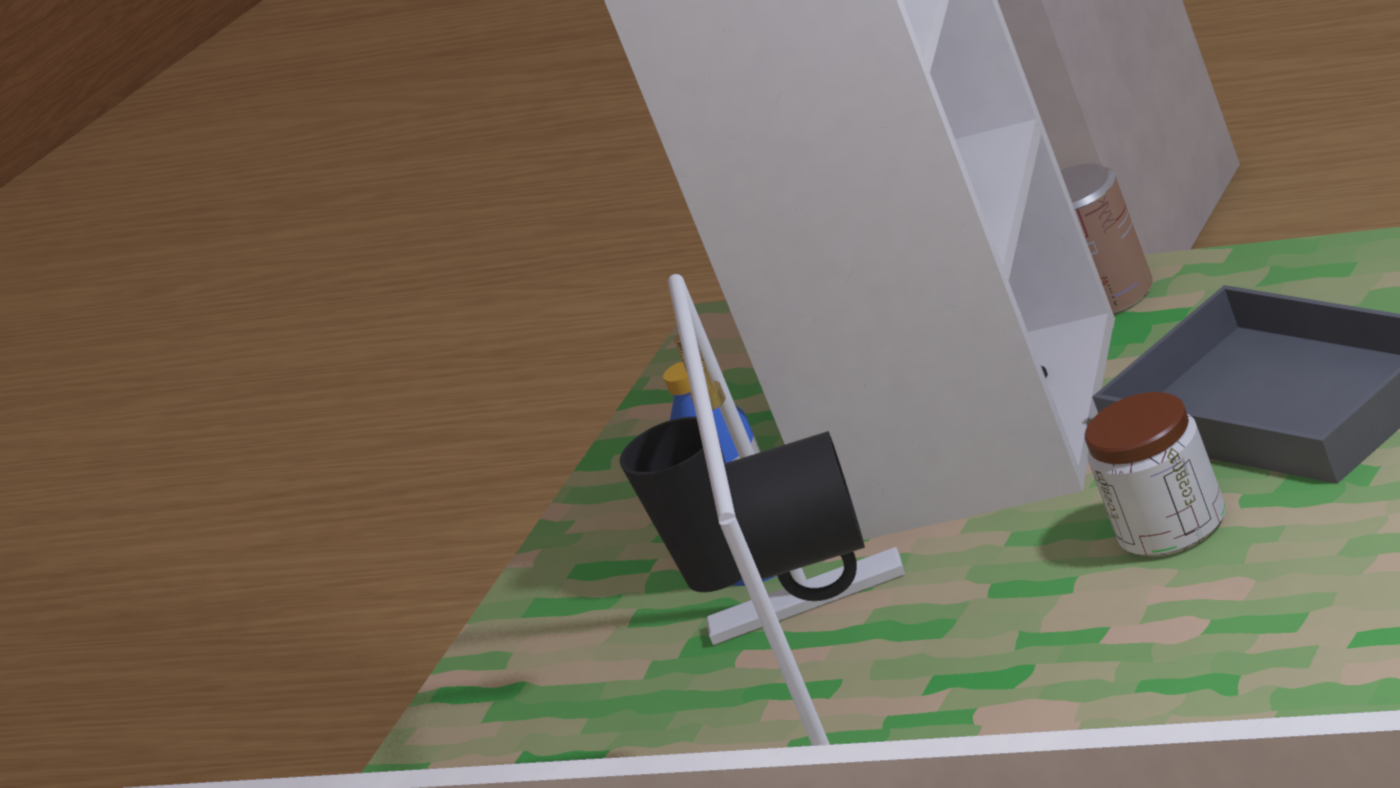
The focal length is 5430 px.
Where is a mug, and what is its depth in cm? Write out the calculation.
Location: (796, 512)
Edge pixels: (746, 540), (853, 507)
Apparent size = √((853 - 746)² + (540 - 507)²) = 112 px
Actual size ≈ 7.9 cm
Depth = focal length × actual size / apparent size = 5430 × 7.9 / 112 = 383.0 cm
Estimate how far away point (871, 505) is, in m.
4.290
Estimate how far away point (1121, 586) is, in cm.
410.8
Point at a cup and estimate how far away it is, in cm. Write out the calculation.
Location: (681, 501)
Edge pixels: (654, 426), (700, 591)
Apparent size = √((700 - 654)² + (591 - 426)²) = 171 px
Actual size ≈ 12.6 cm
Depth = focal length × actual size / apparent size = 5430 × 12.6 / 171 = 400.1 cm
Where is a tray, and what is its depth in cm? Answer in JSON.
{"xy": [1278, 380], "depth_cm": 428.6}
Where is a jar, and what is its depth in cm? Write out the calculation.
Location: (1153, 474)
Edge pixels: (1125, 398), (1182, 550)
Apparent size = √((1182 - 1125)² + (550 - 398)²) = 162 px
Actual size ≈ 12.3 cm
Depth = focal length × actual size / apparent size = 5430 × 12.3 / 162 = 412.3 cm
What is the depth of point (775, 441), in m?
4.503
